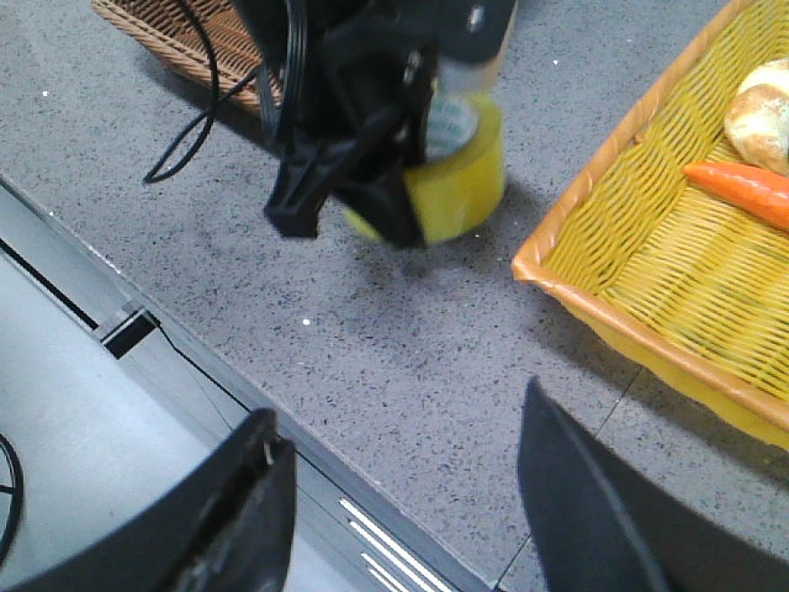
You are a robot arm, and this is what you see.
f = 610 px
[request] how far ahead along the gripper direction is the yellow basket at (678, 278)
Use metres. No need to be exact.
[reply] 0.25 m.
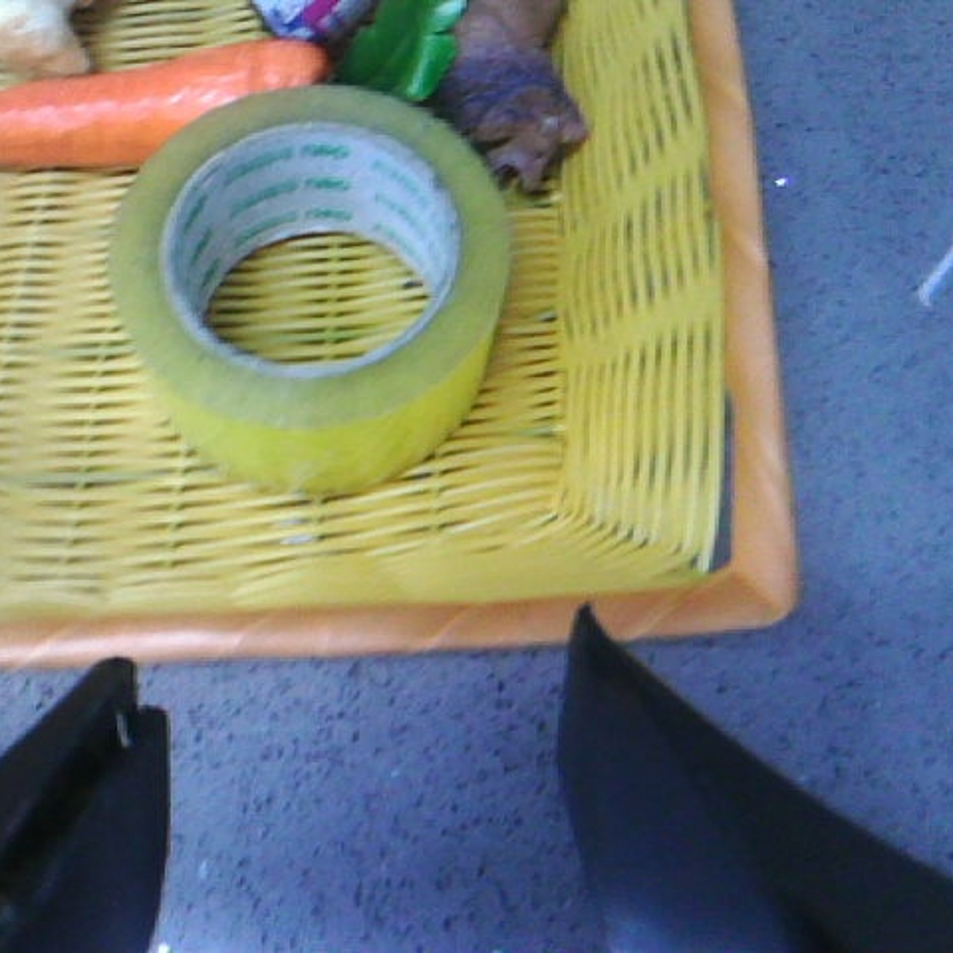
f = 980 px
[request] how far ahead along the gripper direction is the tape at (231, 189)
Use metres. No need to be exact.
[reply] 0.20 m.
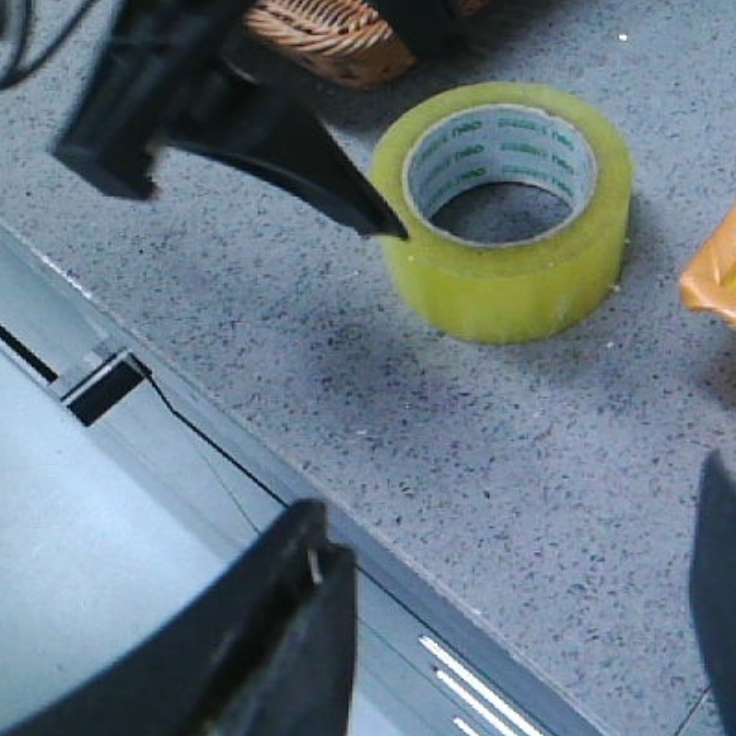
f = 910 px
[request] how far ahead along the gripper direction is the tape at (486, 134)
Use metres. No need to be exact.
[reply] 0.32 m.
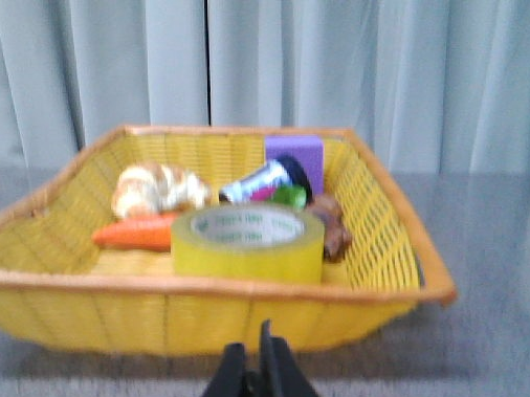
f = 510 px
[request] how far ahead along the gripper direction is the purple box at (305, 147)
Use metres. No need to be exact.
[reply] 0.43 m.
